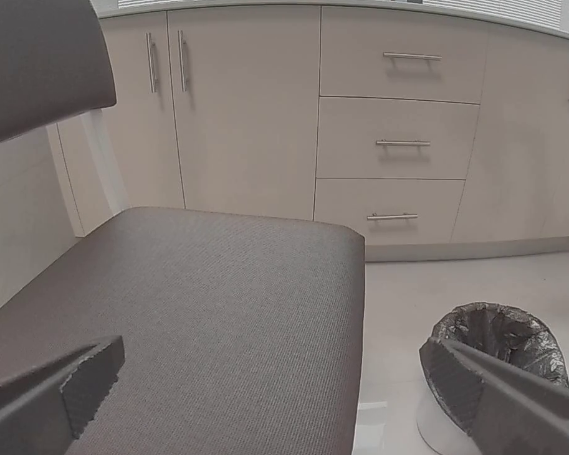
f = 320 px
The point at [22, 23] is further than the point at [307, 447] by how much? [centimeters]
5.3 cm

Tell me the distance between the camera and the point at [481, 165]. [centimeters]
85.0 cm

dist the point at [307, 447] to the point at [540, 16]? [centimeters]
170.2 cm

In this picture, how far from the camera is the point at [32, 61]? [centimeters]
26.9 cm

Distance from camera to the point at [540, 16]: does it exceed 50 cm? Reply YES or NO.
YES

